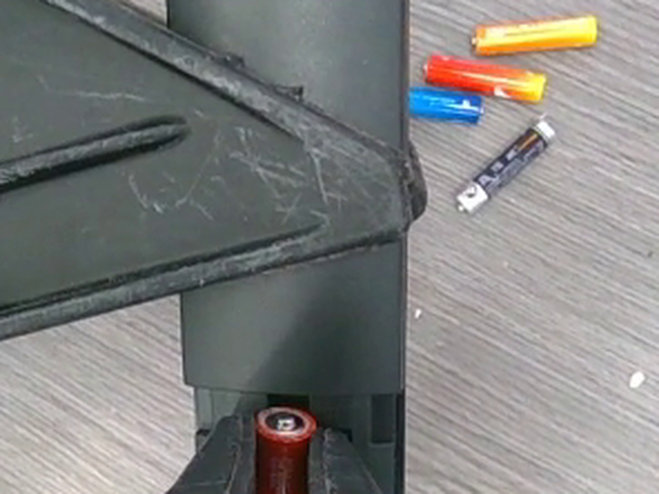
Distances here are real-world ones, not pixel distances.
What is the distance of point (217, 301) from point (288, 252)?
19 millimetres

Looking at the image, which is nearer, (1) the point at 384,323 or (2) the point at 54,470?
(1) the point at 384,323

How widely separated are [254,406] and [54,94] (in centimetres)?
5.9

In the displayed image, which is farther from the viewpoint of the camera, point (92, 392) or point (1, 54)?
point (92, 392)

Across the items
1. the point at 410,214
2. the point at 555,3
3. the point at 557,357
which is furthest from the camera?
the point at 555,3

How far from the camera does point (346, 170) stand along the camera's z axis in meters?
0.130

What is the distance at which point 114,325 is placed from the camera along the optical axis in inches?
12.99

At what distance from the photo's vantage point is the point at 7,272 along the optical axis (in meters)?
0.138

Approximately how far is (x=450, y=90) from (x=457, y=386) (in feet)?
0.355

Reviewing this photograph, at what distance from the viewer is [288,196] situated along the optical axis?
0.131m

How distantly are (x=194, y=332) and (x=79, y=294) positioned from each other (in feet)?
0.069

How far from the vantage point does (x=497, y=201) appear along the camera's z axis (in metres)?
0.323

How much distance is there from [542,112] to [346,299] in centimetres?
20.9

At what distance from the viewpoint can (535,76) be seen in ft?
1.051

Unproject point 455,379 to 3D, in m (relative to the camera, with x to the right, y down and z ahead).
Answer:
(0.045, 0.048, 0.312)

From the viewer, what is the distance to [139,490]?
0.317 meters

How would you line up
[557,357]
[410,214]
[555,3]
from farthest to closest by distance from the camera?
1. [555,3]
2. [557,357]
3. [410,214]

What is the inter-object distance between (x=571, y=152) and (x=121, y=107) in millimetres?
225

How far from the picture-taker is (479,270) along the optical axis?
1.046 feet

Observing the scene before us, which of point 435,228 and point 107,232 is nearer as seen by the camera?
point 107,232

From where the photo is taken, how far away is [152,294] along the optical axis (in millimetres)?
131

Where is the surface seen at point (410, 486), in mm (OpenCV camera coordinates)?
(29, 86, 306)

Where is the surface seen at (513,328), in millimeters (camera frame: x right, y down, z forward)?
(66, 29, 313)
